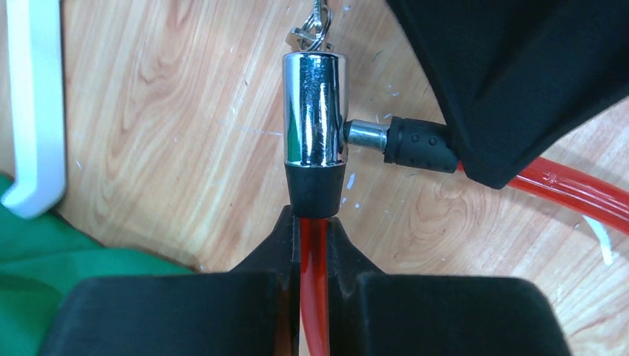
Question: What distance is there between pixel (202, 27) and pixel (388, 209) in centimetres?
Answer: 15.5

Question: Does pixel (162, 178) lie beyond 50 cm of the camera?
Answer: no

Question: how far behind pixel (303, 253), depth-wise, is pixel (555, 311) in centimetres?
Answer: 4.4

